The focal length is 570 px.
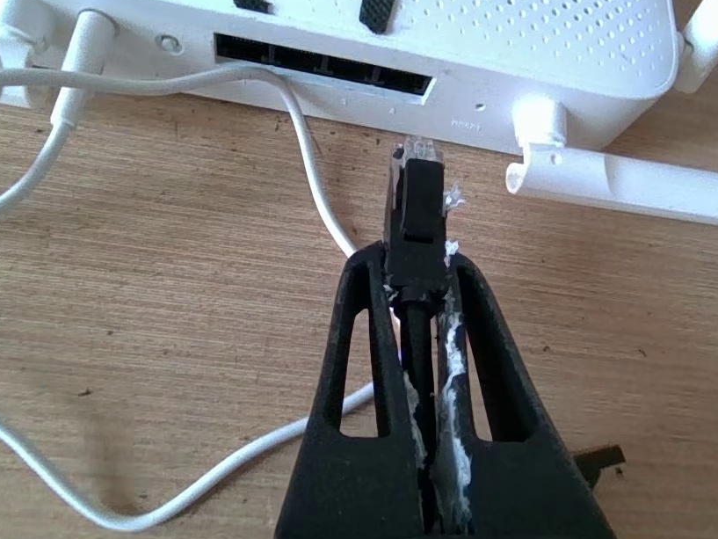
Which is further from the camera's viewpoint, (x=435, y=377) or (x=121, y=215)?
(x=121, y=215)

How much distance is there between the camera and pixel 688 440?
15.3 centimetres

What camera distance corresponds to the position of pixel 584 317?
160 millimetres

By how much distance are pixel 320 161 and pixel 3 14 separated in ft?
0.263

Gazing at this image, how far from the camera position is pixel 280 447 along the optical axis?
0.132 metres

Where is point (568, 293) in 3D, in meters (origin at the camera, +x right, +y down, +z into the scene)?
(0.060, 0.007, 0.162)

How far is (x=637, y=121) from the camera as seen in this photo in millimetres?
191

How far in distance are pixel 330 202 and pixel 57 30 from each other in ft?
0.257

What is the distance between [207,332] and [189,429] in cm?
2.3

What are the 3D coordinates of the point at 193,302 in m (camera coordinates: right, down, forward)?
(-0.041, 0.008, 0.140)

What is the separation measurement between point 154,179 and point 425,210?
0.077m

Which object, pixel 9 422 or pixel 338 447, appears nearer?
pixel 338 447

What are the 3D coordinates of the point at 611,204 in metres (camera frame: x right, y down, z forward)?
(0.066, -0.017, 0.149)

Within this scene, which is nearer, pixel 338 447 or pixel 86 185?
pixel 338 447

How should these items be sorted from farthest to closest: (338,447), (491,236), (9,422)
(491,236), (9,422), (338,447)

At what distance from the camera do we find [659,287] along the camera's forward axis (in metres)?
0.169

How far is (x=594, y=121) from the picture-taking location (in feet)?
0.514

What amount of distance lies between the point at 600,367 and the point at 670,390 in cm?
2.2

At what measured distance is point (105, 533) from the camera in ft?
0.391

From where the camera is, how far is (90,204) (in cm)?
14.3

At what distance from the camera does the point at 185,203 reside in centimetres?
14.8

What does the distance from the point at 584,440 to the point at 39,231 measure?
0.148 metres

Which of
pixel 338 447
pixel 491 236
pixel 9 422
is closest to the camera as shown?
pixel 338 447
